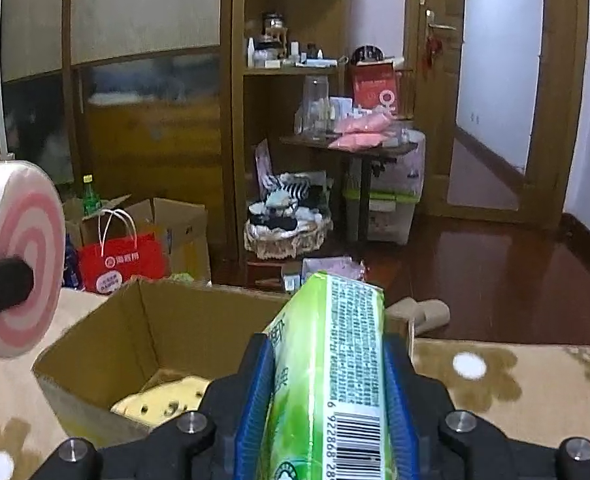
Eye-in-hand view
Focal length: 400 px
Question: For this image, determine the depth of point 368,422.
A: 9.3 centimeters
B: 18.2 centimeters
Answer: A: 9.3 centimeters

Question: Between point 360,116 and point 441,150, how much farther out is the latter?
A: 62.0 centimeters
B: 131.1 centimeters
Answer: A: 62.0 centimeters

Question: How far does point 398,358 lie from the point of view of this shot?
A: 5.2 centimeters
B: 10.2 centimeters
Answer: B: 10.2 centimeters

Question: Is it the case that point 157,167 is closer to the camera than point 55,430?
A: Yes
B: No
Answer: B: No

